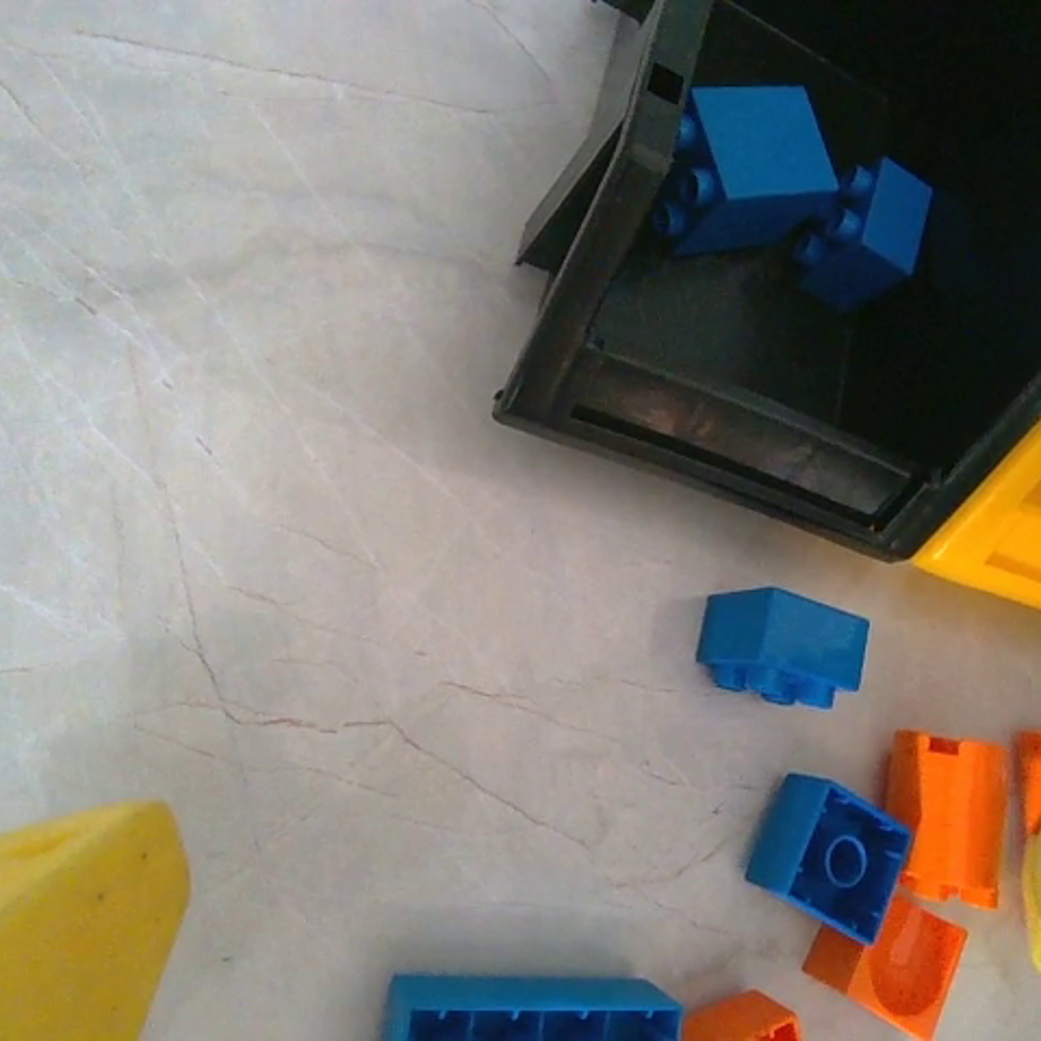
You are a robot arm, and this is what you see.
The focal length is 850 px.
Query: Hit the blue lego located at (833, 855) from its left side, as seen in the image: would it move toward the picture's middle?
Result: No
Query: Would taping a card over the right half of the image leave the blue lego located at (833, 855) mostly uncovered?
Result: No
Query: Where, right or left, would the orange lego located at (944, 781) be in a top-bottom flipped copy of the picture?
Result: Right
